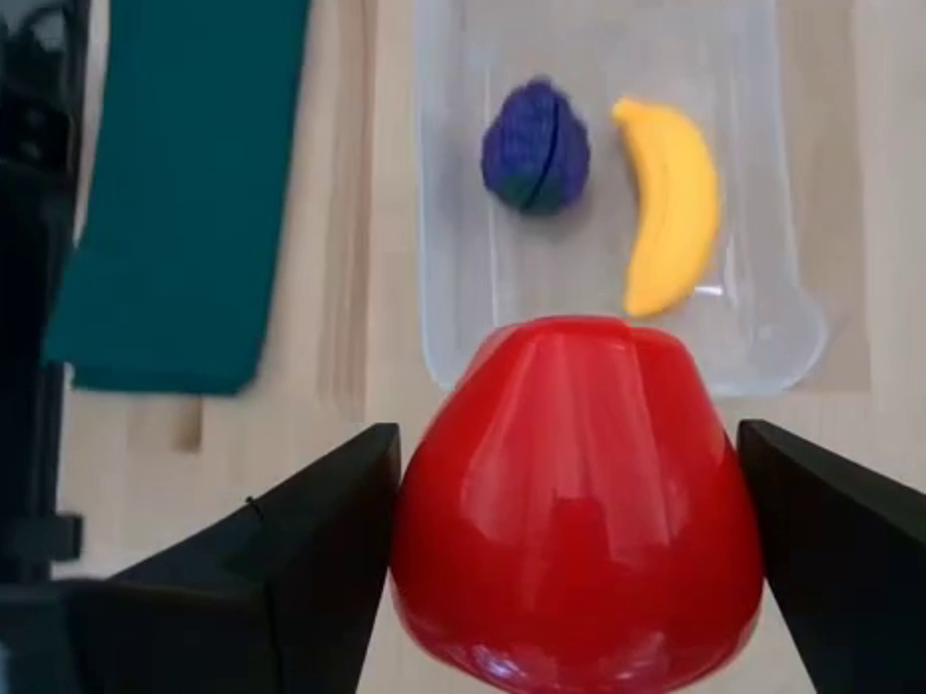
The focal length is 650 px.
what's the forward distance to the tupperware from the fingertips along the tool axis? 213 mm
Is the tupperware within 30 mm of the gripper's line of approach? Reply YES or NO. NO
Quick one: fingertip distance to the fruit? 32 mm
